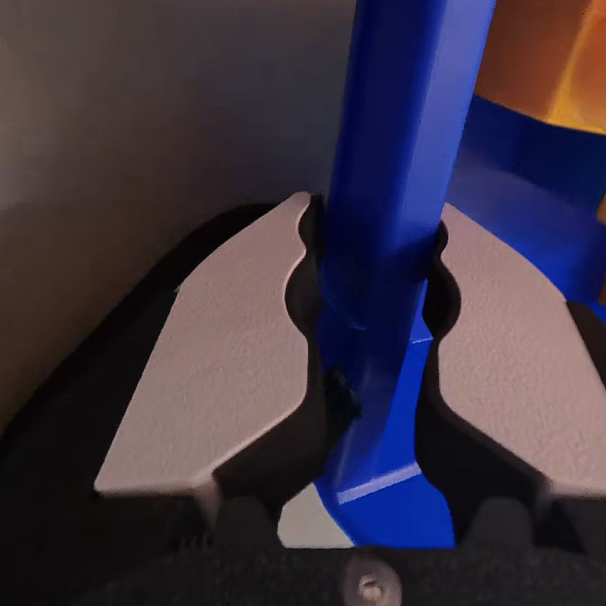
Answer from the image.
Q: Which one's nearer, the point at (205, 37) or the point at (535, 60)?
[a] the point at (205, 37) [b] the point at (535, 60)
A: b
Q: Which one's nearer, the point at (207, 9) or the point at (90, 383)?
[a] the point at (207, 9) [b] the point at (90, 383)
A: b
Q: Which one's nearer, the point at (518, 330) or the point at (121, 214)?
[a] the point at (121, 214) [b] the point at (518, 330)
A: b
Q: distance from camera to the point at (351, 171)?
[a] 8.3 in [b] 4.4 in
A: b
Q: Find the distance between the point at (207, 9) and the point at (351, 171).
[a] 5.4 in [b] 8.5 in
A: a
